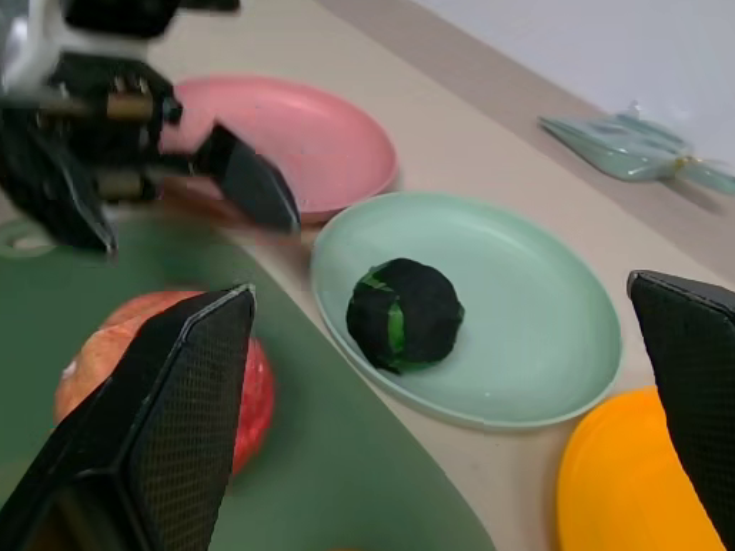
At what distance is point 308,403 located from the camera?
274 mm

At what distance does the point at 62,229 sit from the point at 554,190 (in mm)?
422

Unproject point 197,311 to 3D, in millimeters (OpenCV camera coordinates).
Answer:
(-24, 5, 80)

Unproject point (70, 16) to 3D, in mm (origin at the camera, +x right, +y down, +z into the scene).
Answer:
(-110, -97, 210)

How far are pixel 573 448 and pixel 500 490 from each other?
42mm

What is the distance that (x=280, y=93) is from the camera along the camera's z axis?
1.606 feet

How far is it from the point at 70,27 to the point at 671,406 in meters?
0.236

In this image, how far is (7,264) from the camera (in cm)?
29.5

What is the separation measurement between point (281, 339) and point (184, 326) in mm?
228

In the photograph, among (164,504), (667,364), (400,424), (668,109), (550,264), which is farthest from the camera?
(668,109)

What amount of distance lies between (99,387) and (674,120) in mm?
711

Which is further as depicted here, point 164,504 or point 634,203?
point 634,203

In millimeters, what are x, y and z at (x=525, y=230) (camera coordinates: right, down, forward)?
(114, -32, 402)

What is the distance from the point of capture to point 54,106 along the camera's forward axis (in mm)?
211

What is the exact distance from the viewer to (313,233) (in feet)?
1.233

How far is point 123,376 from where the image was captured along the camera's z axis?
0.221 feet

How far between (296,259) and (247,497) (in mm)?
157

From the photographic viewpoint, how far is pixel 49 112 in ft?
0.688

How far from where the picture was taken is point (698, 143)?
622 millimetres

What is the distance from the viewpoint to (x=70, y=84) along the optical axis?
0.707 feet

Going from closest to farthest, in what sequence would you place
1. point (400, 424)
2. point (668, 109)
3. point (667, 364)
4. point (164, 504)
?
point (164, 504) < point (667, 364) < point (400, 424) < point (668, 109)

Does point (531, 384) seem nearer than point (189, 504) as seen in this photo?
No

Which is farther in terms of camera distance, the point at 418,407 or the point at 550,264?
the point at 550,264
